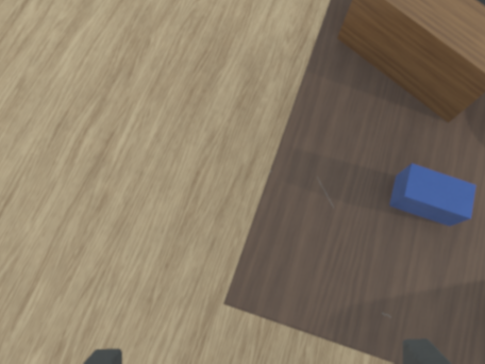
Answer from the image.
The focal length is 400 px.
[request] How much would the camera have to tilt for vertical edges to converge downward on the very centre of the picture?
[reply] 17 deg
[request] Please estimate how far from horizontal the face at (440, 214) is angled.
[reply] 89 deg
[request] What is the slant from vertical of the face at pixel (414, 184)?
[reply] 89 deg
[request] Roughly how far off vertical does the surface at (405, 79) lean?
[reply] 0 deg
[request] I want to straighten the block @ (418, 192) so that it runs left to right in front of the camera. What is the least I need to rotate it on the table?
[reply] 19 deg
